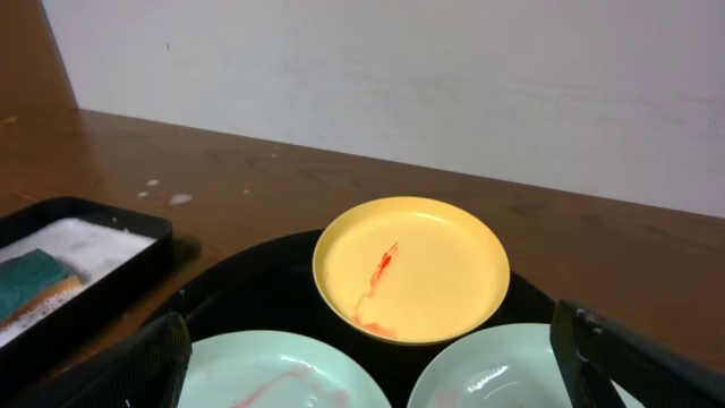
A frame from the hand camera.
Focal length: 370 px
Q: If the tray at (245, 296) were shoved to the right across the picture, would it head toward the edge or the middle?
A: the middle
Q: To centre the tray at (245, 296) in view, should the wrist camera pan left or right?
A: left
